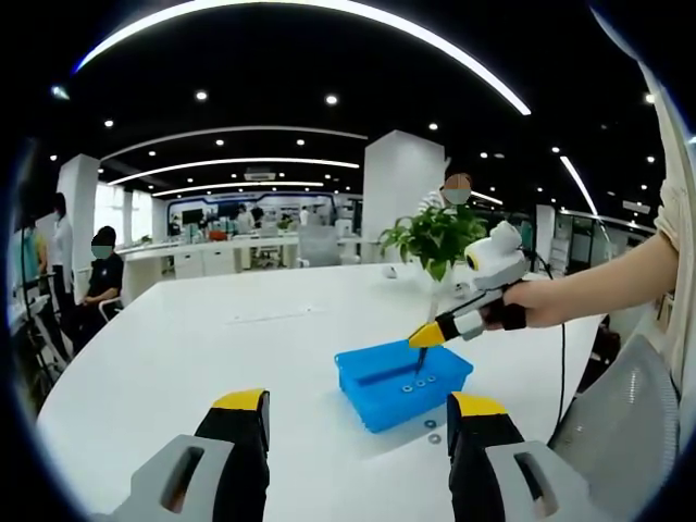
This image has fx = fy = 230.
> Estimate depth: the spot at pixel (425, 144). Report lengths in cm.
296.9 centimetres
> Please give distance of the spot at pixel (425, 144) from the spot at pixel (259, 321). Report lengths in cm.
353.5 centimetres
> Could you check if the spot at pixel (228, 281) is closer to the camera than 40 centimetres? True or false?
False
